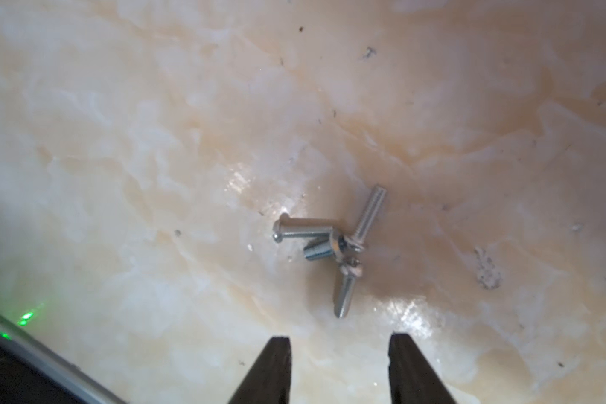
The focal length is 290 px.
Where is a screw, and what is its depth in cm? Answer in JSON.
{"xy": [351, 265], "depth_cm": 11.1}
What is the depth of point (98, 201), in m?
0.117
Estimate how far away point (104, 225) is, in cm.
11.9
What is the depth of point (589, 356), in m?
0.111
